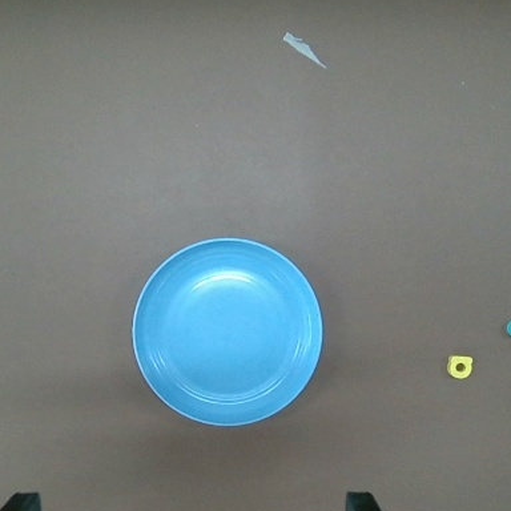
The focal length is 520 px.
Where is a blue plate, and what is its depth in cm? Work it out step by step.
Pixel: (228, 313)
Edges: (133, 332), (321, 332)
Size in the image = 321 − 133 = 188 px
Actual size ≈ 19.5 cm
Distance from the camera = focal length × actual size / size in the image = 520 × 19.5 / 188 = 53.9 cm
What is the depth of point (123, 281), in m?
0.553
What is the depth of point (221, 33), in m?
0.532
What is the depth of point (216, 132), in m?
0.541
